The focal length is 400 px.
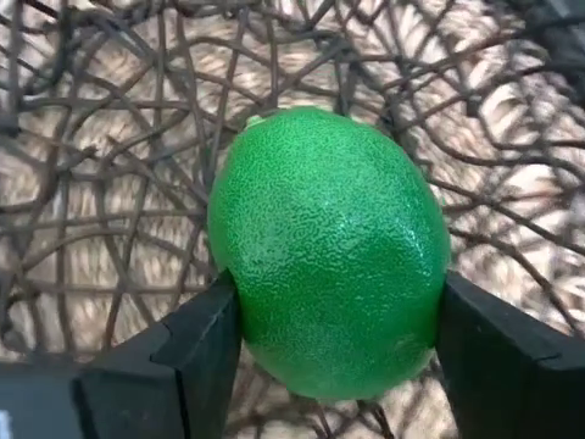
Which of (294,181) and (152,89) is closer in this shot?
(294,181)

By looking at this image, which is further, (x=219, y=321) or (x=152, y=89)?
(x=152, y=89)

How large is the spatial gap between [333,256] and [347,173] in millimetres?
20

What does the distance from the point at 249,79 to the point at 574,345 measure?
173 millimetres

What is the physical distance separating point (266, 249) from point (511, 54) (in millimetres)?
191

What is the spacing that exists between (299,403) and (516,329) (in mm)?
120

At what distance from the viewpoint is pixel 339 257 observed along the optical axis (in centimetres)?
8.9

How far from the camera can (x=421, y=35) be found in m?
0.206

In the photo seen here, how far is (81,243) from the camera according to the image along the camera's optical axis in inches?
6.61

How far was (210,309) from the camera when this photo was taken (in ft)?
0.263

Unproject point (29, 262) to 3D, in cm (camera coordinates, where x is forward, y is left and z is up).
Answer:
(16.6, 11.2, -1.8)

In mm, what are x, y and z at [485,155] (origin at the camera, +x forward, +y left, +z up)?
(200, -97, 32)

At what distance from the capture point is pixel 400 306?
90 millimetres

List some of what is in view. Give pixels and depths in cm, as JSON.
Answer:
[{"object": "round green fruit", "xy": [322, 249], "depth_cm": 8.9}]

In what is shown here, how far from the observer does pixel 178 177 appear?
0.178 meters

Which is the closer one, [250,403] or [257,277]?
[257,277]

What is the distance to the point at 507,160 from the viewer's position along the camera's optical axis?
0.646 ft

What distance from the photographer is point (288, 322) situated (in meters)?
0.092
